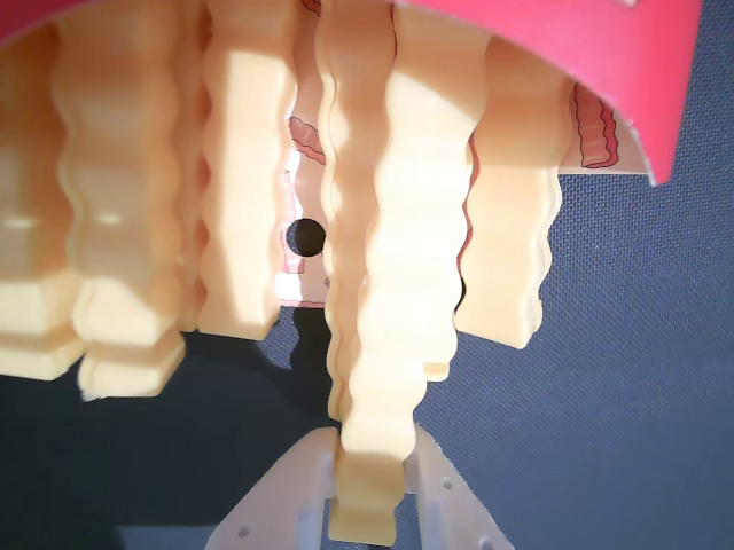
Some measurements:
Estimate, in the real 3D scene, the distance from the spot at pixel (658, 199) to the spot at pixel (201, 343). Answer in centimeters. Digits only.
10.7
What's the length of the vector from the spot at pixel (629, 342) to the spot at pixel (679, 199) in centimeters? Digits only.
3.4
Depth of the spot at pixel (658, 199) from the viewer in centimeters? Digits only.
12.6
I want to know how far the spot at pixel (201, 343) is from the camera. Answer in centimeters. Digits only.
13.6
